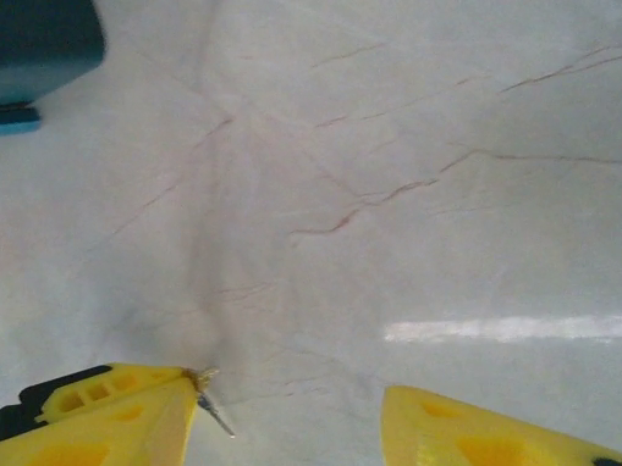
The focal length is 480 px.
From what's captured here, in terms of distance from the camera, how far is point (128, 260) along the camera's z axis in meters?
0.232

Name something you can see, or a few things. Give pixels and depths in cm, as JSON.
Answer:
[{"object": "blue padlock", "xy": [7, 122], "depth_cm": 21.7}]

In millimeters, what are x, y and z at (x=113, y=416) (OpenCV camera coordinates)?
(-32, 30, 76)

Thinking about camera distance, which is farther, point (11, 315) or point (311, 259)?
point (11, 315)

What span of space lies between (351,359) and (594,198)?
95 millimetres

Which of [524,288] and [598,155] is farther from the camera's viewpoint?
[524,288]

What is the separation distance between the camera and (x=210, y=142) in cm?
17.3

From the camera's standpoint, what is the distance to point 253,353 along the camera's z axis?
0.205 metres

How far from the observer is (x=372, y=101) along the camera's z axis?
0.134 m

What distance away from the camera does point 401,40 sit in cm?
12.4

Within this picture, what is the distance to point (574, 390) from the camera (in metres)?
0.134

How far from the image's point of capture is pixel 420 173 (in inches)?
5.30

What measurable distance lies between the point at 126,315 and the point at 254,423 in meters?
0.092

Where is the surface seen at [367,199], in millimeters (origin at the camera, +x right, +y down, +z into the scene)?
(17, -10, 147)

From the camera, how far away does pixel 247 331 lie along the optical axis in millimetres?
201

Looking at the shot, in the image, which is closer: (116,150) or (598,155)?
(598,155)

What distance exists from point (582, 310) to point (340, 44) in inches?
3.68

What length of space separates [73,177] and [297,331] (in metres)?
0.141
